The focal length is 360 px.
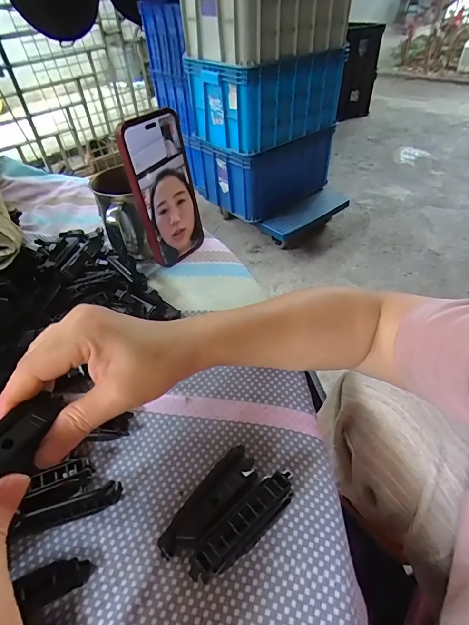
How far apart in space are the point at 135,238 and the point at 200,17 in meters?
1.466

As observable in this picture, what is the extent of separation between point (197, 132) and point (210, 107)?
0.216m

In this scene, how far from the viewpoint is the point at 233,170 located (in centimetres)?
164.7

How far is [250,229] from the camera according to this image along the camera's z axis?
2.031m

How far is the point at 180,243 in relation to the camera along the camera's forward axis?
0.440 m

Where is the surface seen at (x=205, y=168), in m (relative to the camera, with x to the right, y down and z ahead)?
(-0.149, -0.749, 1.860)

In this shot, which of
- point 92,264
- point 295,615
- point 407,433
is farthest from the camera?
point 92,264

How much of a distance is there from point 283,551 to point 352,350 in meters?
0.162

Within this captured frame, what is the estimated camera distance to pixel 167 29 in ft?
6.439

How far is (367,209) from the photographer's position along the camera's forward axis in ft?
6.903

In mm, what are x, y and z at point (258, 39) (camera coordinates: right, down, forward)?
(86, -1002, 1317)

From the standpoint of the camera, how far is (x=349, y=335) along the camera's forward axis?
0.303m

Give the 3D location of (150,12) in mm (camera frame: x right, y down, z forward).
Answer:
(-477, -1696, 2024)

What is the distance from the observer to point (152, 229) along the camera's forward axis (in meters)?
0.404

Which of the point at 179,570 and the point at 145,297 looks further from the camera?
the point at 145,297

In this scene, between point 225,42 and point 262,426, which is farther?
point 225,42

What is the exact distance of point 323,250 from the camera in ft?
6.212

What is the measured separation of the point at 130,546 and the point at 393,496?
26.4 centimetres

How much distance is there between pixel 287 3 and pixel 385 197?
1.238 metres

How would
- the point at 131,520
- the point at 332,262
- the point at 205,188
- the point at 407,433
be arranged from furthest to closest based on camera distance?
the point at 205,188, the point at 332,262, the point at 407,433, the point at 131,520

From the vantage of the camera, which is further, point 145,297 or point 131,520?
point 145,297

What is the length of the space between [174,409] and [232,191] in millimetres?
1597

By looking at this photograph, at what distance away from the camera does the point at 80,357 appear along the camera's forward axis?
201 mm
